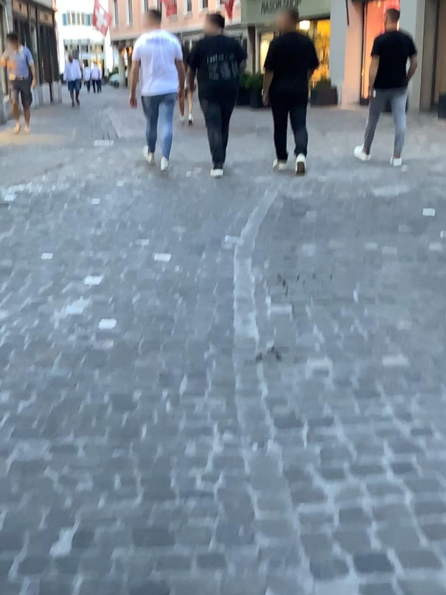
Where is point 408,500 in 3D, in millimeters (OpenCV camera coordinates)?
(511, 561, 2125)

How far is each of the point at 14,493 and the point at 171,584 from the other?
586 millimetres

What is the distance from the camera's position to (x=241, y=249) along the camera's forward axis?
4939 millimetres

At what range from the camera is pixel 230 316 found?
3.70m

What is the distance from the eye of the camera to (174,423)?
2.58m

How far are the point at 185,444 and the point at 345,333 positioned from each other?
1.24m

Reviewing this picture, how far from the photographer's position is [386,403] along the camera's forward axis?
271 cm

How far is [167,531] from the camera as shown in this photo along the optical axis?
1977 millimetres

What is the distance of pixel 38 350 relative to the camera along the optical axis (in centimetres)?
317

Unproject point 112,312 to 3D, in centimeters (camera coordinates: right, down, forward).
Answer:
(-56, 8, 369)

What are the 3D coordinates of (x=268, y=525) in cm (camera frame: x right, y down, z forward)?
(12, 60, 203)

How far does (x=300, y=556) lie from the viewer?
75.1 inches

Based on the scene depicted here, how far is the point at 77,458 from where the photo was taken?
2312mm

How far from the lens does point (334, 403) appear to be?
273cm
